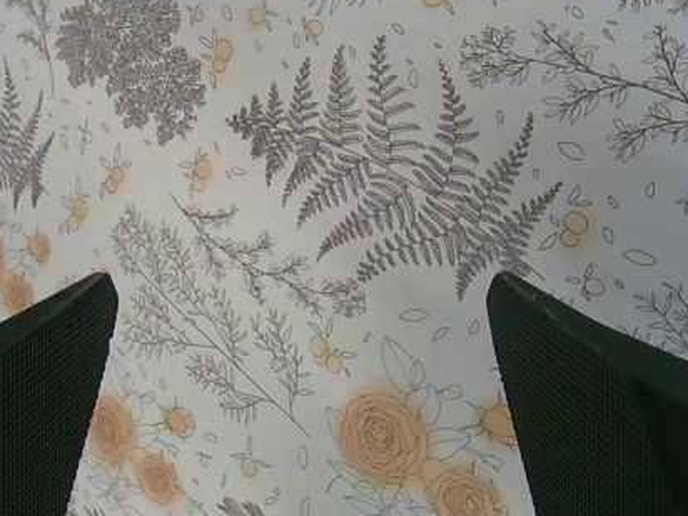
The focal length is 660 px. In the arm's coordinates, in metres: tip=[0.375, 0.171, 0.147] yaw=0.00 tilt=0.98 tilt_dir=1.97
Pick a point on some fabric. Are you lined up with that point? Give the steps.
Fabric: pixel (296, 62)
Spot straight below the gripper: (470, 251)
Gap right in the image ≈ -0.080 m
Gap up in the image ≈ 0.084 m
Image right, in the arm's axes = (cos(yaw), sin(yaw)) = (cos(0.00), sin(0.00)) = (1.000, 0.000)
Image up, in the arm's axes = (-sin(yaw), cos(yaw)) = (0.000, 1.000)
Move = gap right · image right + gap up · image up = -0.080 · (1.000, 0.000) + 0.084 · (0.000, 1.000) = (-0.080, 0.084) m
Target = tip + move = (0.375, 0.171) + (-0.080, 0.084) = (0.295, 0.255) m
Length of the move = √((-0.080)² + 0.084²) = 0.116 m
Lined up (within 0.02 m)? 0.116 ≥ 0.02, so no
